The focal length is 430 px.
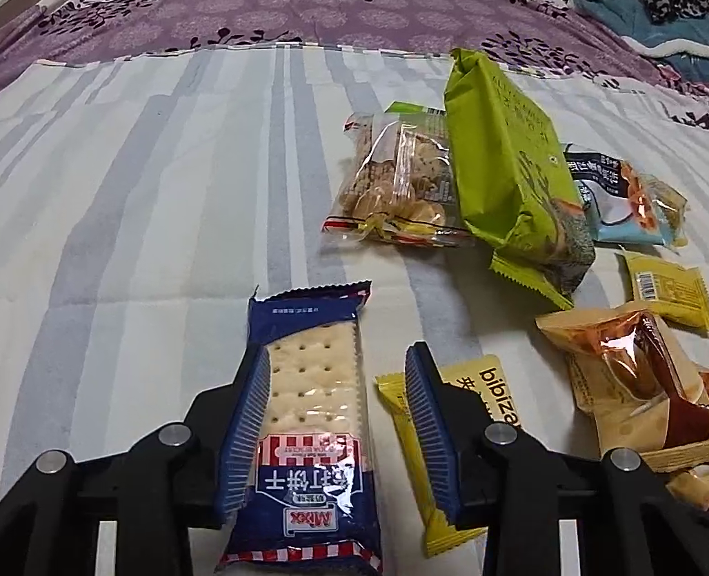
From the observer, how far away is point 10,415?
141 millimetres

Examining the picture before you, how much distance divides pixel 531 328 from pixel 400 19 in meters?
0.698

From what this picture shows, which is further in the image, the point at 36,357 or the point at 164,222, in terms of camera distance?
the point at 164,222

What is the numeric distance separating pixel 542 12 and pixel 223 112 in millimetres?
976

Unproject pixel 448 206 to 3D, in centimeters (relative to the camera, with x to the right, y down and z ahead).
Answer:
(4.8, -4.1, 21.1)

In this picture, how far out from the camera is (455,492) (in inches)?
2.73

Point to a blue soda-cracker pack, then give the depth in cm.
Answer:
(310, 430), 14.3 cm

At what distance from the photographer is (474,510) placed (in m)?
0.066

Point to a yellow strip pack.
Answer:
(419, 465)

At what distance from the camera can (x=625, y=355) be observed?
161 mm

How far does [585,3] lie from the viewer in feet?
3.049

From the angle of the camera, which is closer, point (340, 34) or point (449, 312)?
point (449, 312)

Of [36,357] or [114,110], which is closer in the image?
[36,357]

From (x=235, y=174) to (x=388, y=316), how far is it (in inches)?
5.65

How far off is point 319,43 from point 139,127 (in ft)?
1.204

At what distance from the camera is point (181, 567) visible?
0.050m

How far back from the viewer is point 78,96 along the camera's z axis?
1.342 ft

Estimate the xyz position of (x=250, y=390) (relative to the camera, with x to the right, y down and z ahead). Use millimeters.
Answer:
(-25, 25, 99)

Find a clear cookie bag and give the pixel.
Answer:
(400, 182)

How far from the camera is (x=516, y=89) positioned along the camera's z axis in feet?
0.726
